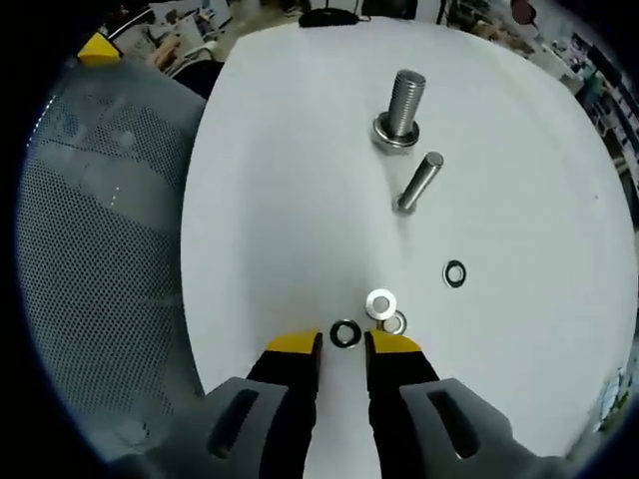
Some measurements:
What depth does the camera see the washer near column 345, row 333 at?
roughly 0.126 metres
Tell me the distance from the viewpoint to the surface at column 274, row 131.
roughly 0.167 metres
Would you say the surface at column 361, row 100 sits under 0.08 metres away from the camera? Reply YES or NO.
NO
